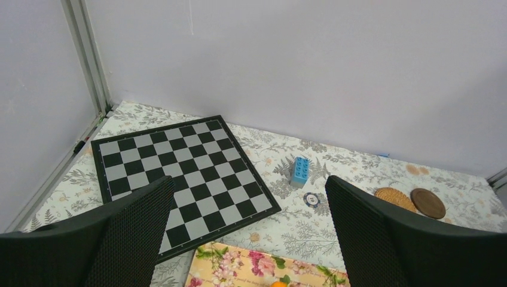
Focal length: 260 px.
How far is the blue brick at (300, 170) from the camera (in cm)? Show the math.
Actual span ≈ 7.5 cm
Edge pixels: (297, 187), (303, 157)
Span in the image = sqrt((303 - 297)^2 + (187 - 157)^2) = 31 px
Depth = focal length * actual span / span in the image = 260 * 7.5 / 31 = 62.9 cm
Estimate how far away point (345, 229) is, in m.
0.118
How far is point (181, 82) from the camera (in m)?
0.642
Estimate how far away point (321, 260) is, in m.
0.504
